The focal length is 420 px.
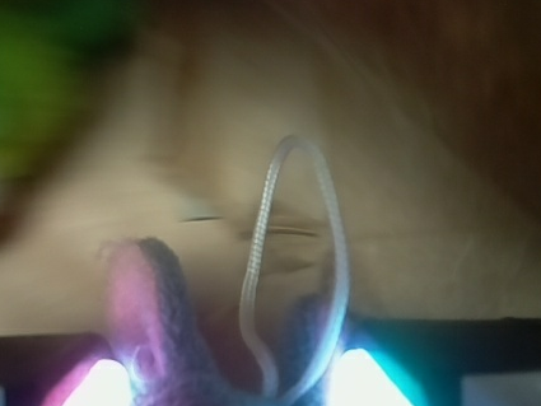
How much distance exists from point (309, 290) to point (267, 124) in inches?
1.78

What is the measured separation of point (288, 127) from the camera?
0.108m

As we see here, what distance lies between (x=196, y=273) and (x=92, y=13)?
6.7 centimetres

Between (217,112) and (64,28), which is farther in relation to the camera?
(217,112)

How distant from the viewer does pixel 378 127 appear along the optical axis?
0.110m

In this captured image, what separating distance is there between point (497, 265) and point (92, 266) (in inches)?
4.22

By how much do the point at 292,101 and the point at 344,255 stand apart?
1.66 inches

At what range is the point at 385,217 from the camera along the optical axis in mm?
113

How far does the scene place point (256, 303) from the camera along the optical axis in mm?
113

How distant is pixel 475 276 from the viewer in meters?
0.117

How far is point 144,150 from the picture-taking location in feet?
0.338

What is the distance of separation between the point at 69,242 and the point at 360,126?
80 mm

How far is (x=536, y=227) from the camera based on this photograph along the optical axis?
0.116 m

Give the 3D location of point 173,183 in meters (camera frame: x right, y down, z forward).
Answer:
(-0.025, -0.005, 0.107)

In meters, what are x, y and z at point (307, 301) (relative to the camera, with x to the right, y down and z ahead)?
(0.010, 0.026, 0.114)

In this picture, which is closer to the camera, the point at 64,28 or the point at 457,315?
the point at 64,28

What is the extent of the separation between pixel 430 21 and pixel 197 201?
7.2 cm

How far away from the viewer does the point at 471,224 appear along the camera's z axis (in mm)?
116

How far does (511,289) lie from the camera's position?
11.8 centimetres

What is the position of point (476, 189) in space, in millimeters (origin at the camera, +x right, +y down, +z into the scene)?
(54, -4, 115)
